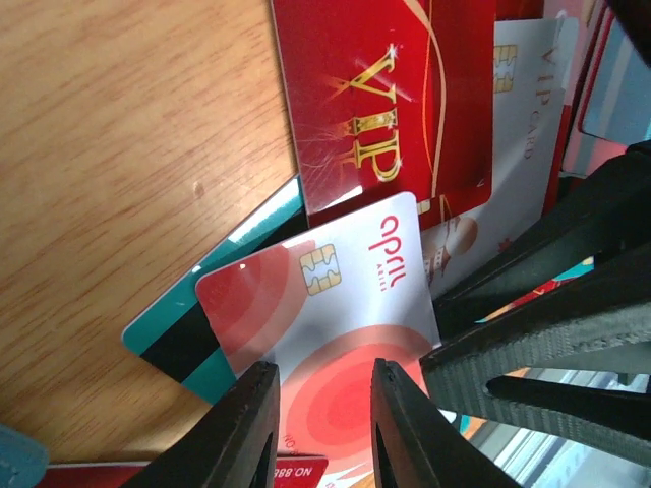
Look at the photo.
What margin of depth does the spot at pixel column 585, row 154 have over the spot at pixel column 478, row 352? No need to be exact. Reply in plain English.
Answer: The depth of the spot at pixel column 585, row 154 exceeds that of the spot at pixel column 478, row 352 by 48 mm.
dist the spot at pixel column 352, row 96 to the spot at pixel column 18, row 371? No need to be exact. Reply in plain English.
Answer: The direct distance between the spot at pixel column 352, row 96 and the spot at pixel column 18, row 371 works out to 79 mm.
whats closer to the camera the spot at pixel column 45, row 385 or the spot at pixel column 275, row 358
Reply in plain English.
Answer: Between the spot at pixel column 45, row 385 and the spot at pixel column 275, row 358, the one closer to the camera is the spot at pixel column 45, row 385.
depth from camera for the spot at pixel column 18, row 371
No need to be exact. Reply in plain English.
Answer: The camera sees the spot at pixel column 18, row 371 at a depth of 66 mm.
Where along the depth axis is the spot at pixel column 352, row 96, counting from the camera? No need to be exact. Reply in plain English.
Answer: Looking through the camera, the spot at pixel column 352, row 96 is about 83 mm away.
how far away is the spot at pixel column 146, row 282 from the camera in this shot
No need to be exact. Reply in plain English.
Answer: The spot at pixel column 146, row 282 appears at a camera distance of 74 mm.
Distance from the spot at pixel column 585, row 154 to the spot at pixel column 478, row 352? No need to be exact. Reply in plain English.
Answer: The real-world distance between the spot at pixel column 478, row 352 and the spot at pixel column 585, row 154 is approximately 95 mm.
